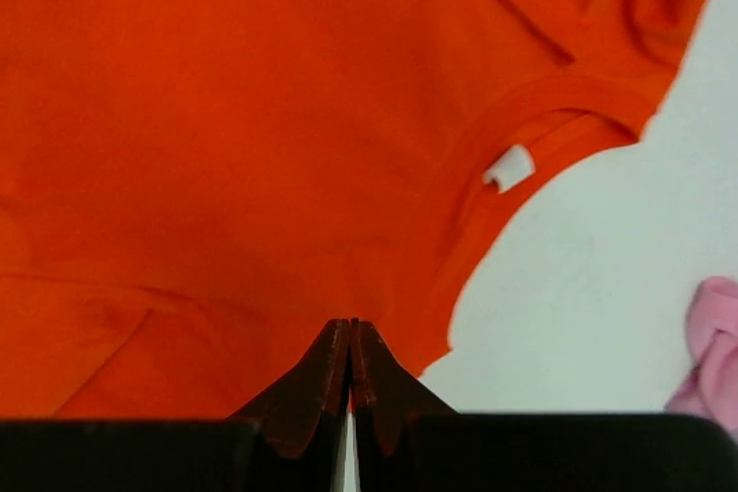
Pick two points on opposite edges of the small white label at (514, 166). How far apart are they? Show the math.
Physical size ~ 2.6 cm
Edges: (495, 182), (528, 155)
Apparent size = sqrt((528 - 495)**2 + (182 - 155)**2) = 43 px
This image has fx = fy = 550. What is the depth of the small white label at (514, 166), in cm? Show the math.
Depth = focal length * physical size / apparent size = 550 * 2.6 / 43 = 33.3 cm
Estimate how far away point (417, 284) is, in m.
0.310
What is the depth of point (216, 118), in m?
0.245
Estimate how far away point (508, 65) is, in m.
0.293
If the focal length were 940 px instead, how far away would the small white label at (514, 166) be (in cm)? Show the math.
Depth = focal length * physical size / apparent size = 940 * 2.6 / 43 = 56.8 cm
